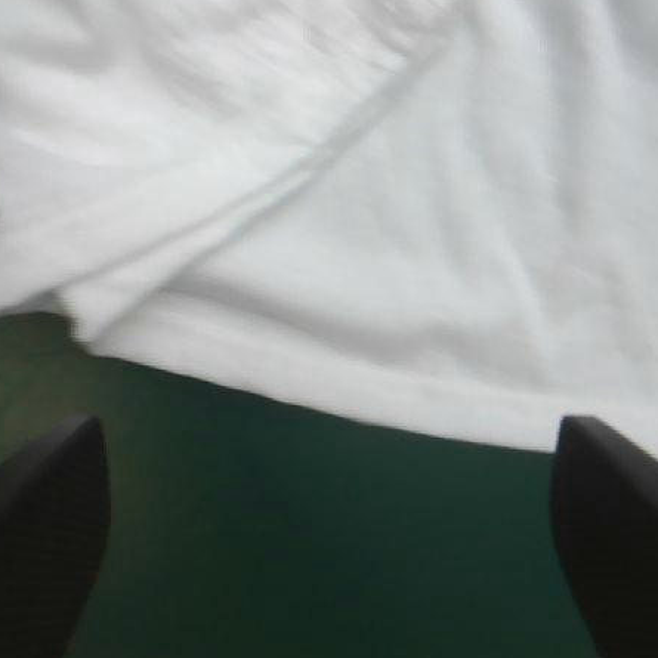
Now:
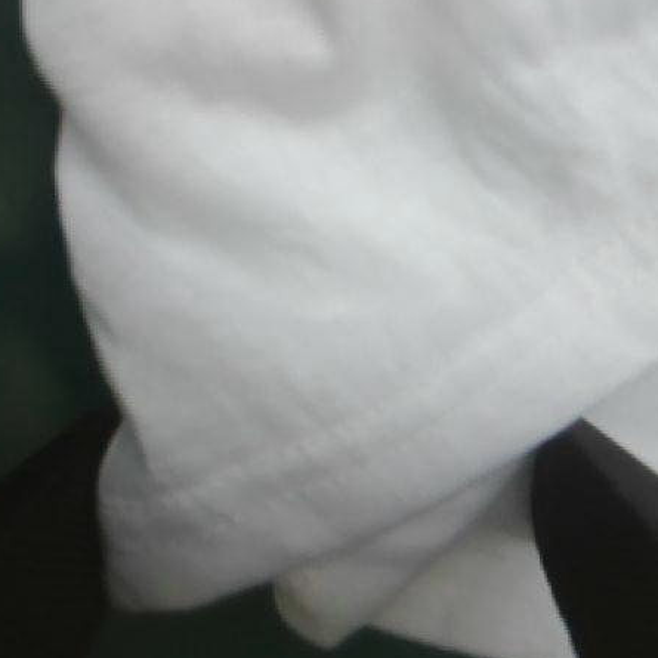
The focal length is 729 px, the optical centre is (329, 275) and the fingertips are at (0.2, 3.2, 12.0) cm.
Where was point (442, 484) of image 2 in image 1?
[148, 235]
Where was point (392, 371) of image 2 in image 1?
[124, 182]
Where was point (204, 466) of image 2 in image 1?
[26, 225]
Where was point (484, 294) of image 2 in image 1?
[178, 152]
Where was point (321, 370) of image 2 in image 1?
[88, 181]
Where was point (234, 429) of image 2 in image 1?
[42, 206]
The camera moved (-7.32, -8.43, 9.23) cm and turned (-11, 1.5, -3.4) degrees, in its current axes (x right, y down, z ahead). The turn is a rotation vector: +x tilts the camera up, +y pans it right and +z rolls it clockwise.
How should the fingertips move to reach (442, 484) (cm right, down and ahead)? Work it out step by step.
Match in image 1: (148, 235)
Lens distortion: small
With the camera's turn undone = (148, 235) rotated by (11, -1.5, 3.4) degrees = (129, 79)
Shift in y = 79 - 484 = -405 px
Pixels from centre = 79 - 275 = -196 px
Depth = (focal length * move down - pixels from centre * move ahead) / shift = (729 * (-8.43) - (-196) * 9.23) / (-405) = (-6145.47 - (-1809.08)) / (-405) = -4336.39 / (-405) = 10.7 cm
Right of the camera = (x - centre x) * depth / focal length = (442 - 329) * 10.7 / 729 = 1.7 cm
Down from the camera = (y - centre y) * depth / focal length = (484 - 275) * 10.7 / 729 = 3.1 cm
From the fingertips = (right, down, depth) - fingertips = (1.7, 3.1, 10.7) - (0.2, 3.2, 12.0) = (1.5, -0.1, -1.3) cm
If I closed now, would that point be between the fingertips? yes
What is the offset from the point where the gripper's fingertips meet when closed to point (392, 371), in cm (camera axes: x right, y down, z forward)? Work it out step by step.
Match in image 1: (124, 182)
Lens distortion: small
With the camera's turn undone = (124, 182) rotated by (11, -1.5, 3.4) degrees = (104, 19)
Shift in y = 19 - 371 = -352 px
Pixels from centre = 19 - 275 = -256 px
Depth = (focal length * move down - pixels from centre * move ahead) / shift = (729 * (-8.43) - (-256) * 9.23) / (-352) = (-6145.47 - (-2362.88)) / (-352) = -3782.59 / (-352) = 10.7 cm
Right of the camera = (x - centre x) * depth / focal length = (392 - 329) * 10.7 / 729 = 0.9 cm
Down from the camera = (y - centre y) * depth / focal length = (371 - 275) * 10.7 / 729 = 1.4 cm
From the fingertips = (right, down, depth) - fingertips = (0.9, 1.4, 10.7) - (0.2, 3.2, 12.0) = (0.7, -1.8, -1.3) cm
If I closed now, would that point be between the fingertips? no
